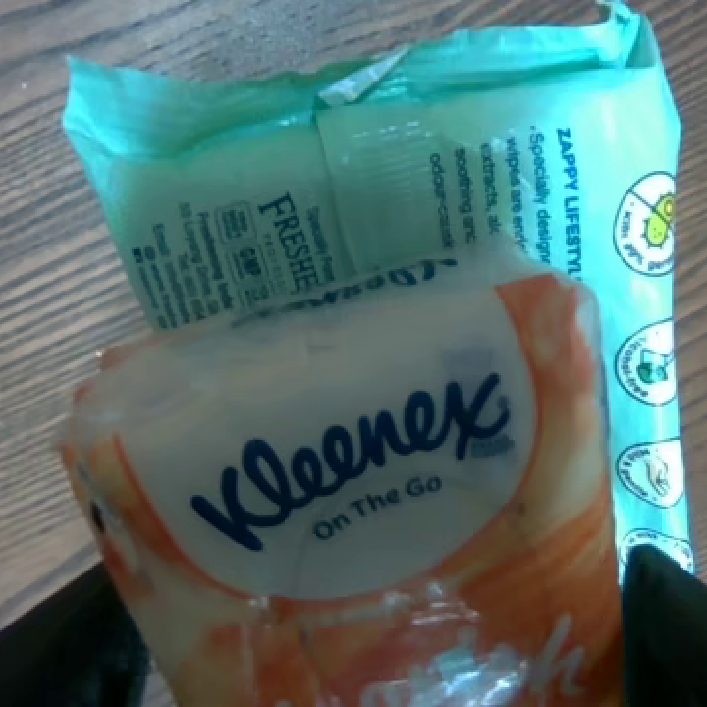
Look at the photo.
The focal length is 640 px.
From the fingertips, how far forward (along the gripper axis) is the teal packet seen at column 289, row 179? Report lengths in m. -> I'd say 0.005 m.
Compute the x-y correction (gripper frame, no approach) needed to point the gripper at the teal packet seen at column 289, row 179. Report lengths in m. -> Move 0.010 m to the left and 0.058 m up.
